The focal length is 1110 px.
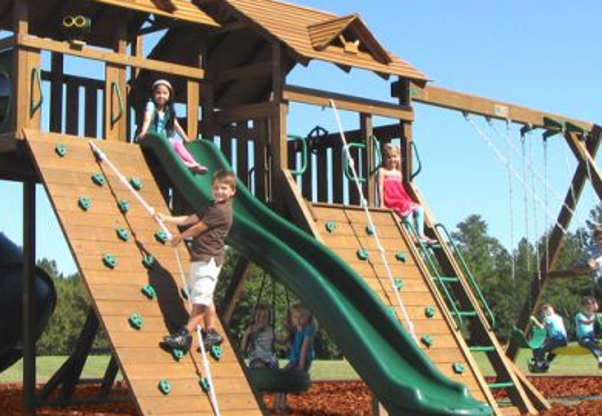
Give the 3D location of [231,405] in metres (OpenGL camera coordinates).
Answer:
(-0.71, -2.03, -11.38)

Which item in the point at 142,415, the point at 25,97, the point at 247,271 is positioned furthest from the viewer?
the point at 247,271

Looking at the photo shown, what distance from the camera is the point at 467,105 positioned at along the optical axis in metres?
17.5

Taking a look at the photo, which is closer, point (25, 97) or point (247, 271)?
point (25, 97)

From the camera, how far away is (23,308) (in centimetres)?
1447

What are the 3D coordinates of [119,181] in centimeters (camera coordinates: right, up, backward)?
(-218, 32, -1323)

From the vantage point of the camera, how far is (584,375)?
988 inches

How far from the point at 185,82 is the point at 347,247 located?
3941mm

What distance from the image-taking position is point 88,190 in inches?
501

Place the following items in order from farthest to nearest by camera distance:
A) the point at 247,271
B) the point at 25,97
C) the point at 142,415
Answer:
1. the point at 247,271
2. the point at 25,97
3. the point at 142,415

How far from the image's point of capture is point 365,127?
16.0 metres

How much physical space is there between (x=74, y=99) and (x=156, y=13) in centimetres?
157

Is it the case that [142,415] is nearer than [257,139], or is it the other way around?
[142,415]

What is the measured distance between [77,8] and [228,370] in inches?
222

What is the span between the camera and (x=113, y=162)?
1349 cm

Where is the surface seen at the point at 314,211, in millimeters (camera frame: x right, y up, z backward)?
(178, -49, -14244)

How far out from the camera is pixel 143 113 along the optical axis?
600 inches

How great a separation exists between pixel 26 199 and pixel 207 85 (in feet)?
9.82

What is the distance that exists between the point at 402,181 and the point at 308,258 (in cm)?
365

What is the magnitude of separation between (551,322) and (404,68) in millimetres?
6339

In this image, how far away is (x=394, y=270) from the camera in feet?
46.1

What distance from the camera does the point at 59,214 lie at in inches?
471

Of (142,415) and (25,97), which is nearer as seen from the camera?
(142,415)
